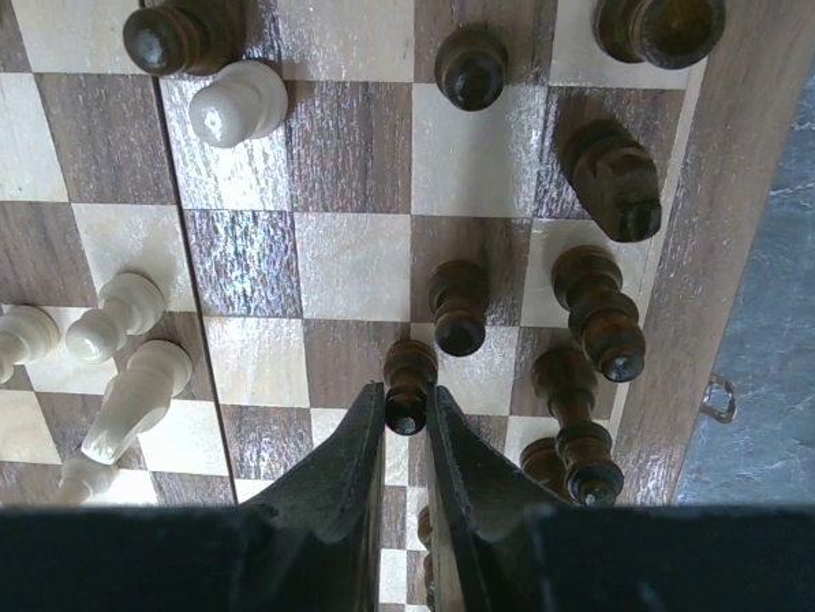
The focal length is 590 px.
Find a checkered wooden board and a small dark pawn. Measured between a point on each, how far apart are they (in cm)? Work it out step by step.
Checkered wooden board: at (19, 190), depth ≈ 14.9 cm
Small dark pawn: at (458, 290), depth ≈ 14.7 cm
Offset in the image plane ≈ 11.5 cm
Depth offset = 14.9 - 14.7 = 0.2 cm
Straight-line distance = √(offset in the image plane² + depth offset²) = √(11.5² + 0.2²) = 11.5 cm
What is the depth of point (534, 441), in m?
0.18
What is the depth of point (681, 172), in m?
0.14
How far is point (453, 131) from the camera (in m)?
0.14
